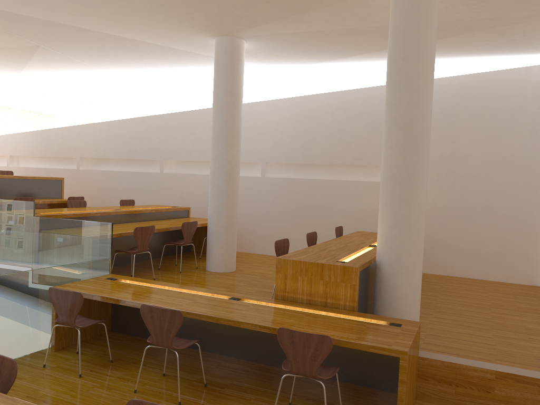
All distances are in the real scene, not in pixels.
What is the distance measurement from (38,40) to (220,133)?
3.62m

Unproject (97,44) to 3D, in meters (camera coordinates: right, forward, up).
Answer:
(-2.77, 7.50, 2.53)

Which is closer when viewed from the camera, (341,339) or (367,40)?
(341,339)

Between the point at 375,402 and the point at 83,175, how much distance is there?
8298 mm

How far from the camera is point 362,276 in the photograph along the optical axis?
416 cm

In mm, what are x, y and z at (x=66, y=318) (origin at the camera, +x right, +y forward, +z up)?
(-1702, 3904, -966)

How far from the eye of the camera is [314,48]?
6.67 m

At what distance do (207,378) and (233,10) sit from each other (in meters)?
3.98

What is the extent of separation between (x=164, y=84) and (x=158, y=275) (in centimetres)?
457

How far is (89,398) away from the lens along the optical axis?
11.4 feet

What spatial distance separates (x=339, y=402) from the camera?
3.59 m

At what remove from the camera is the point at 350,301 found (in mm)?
3983

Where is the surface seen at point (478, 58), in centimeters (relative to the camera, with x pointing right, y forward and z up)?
(305, 684, 210)

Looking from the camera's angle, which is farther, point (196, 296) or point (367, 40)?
point (367, 40)

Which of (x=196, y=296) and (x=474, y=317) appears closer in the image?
(x=196, y=296)

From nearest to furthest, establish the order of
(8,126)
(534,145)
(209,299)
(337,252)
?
(209,299)
(337,252)
(534,145)
(8,126)

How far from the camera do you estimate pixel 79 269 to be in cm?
466

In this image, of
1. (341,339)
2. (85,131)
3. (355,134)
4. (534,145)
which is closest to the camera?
(341,339)

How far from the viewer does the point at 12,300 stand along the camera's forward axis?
4.06 meters

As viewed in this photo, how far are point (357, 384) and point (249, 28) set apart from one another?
4.41 metres

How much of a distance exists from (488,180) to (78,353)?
583 cm

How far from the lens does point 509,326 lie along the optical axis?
4.55 metres

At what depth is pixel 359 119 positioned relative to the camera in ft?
24.9
